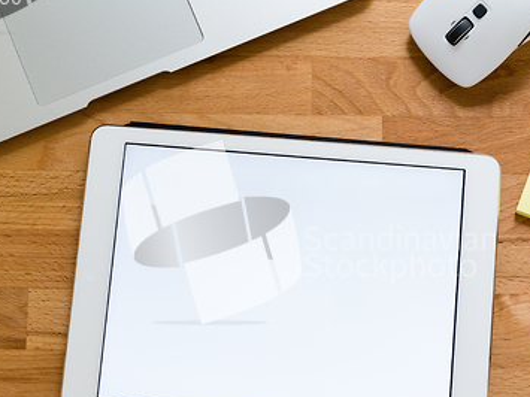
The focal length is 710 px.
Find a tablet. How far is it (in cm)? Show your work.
Location: (285, 285)
Endpoints: (76, 270), (491, 300)
Size in pixels = sqrt((491 - 76)**2 + (300 - 270)**2) = 416 px
True size ~ 23.7 cm
Depth = focal length * true size / size in pixels = 710 * 23.7 / 416 = 40.4 cm
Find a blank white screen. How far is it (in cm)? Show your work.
Location: (317, 321)
Endpoints: (105, 348), (457, 264)
Size in pixels = sqrt((457 - 105)**2 + (348 - 264)**2) = 362 px
True size ~ 20.5 cm
Depth = focal length * true size / size in pixels = 710 * 20.5 / 362 = 40.2 cm
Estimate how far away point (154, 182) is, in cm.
40.9
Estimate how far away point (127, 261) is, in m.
0.405
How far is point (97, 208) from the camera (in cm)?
41.0
